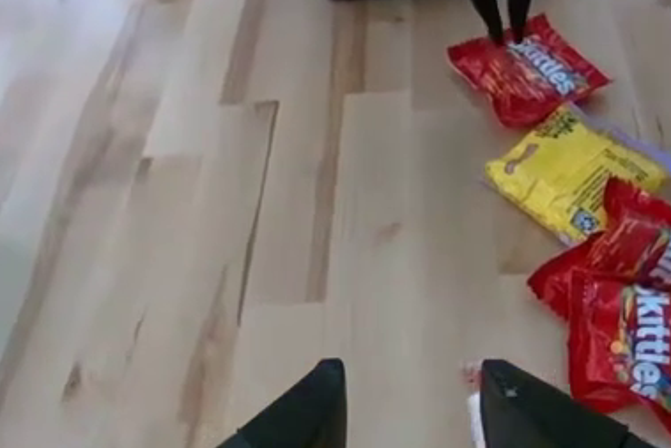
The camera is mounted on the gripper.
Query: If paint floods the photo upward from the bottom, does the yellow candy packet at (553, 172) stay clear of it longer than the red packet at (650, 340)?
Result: yes
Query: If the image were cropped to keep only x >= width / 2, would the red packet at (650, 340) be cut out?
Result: no
